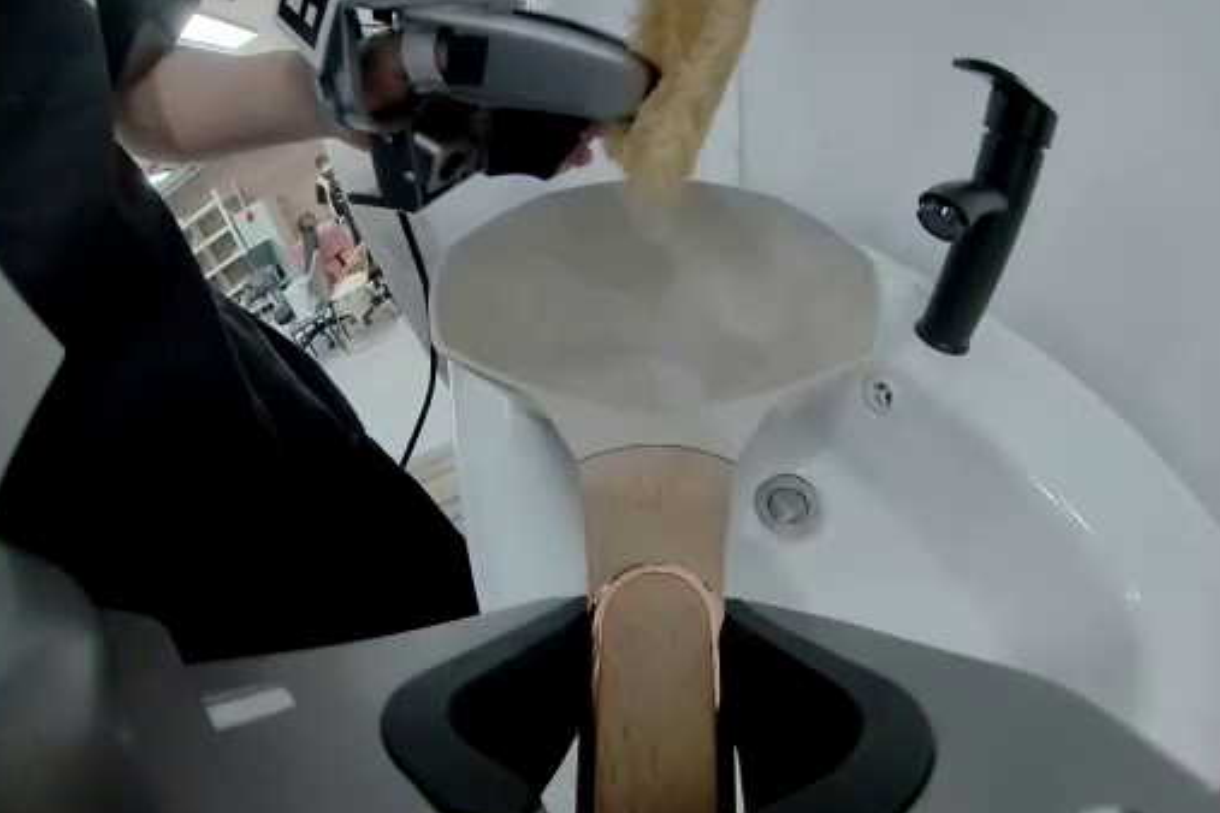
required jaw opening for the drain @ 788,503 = 5.4 cm
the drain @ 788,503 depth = 28.6 cm
